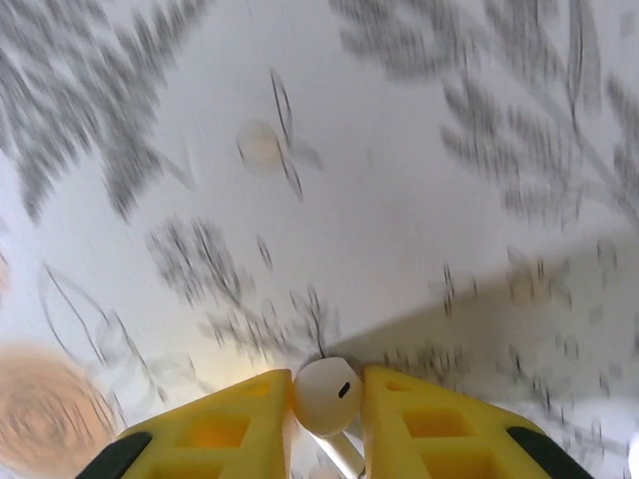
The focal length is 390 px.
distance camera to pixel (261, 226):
8.1 cm
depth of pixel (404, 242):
8.2 cm
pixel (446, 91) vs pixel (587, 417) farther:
pixel (587, 417)
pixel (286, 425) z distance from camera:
7.8 cm
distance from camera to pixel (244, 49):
7.1 cm
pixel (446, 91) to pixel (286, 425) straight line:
7.2 cm
